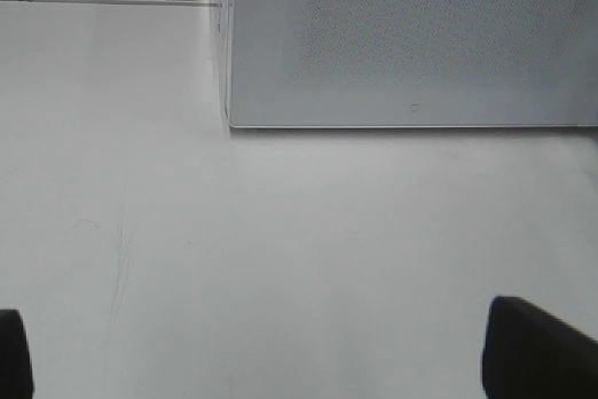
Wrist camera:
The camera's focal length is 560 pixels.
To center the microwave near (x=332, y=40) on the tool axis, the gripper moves 6.3 centimetres right and 3.3 centimetres up.
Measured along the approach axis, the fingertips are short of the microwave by 38.6 centimetres.
